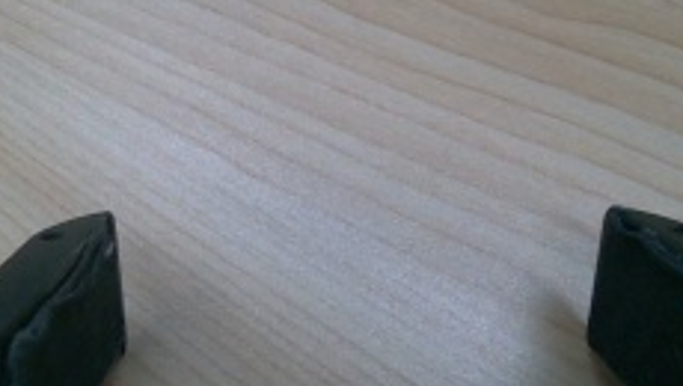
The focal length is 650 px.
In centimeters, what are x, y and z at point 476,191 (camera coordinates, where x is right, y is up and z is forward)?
(2.5, 0.0, 12.2)

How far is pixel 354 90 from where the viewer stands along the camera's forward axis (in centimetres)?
13.1

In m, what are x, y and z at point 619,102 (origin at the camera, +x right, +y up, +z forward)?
(0.056, 0.018, 0.133)

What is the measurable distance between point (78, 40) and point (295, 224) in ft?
0.208

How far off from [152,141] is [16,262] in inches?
2.07

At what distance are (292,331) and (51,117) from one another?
0.064 m

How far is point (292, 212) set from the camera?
11.7 cm

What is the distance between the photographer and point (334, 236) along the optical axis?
0.379ft

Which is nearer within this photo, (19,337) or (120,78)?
(19,337)

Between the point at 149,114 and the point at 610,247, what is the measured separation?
8.6 cm

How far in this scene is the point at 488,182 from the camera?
0.123 m

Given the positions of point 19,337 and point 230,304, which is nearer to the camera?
point 19,337

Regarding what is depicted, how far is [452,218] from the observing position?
0.389 feet

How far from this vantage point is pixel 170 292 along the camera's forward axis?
109 mm

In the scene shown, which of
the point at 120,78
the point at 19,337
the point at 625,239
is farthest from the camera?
the point at 120,78

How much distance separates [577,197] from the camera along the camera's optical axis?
122 millimetres

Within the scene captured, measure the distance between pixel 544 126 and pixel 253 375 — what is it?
74 millimetres

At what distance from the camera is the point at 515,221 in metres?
0.119

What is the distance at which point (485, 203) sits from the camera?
0.396 ft

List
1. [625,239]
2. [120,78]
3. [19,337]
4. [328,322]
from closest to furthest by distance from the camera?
[19,337], [625,239], [328,322], [120,78]

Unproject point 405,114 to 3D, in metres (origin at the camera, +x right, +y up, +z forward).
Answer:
(0.012, 0.016, 0.129)

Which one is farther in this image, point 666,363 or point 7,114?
point 7,114
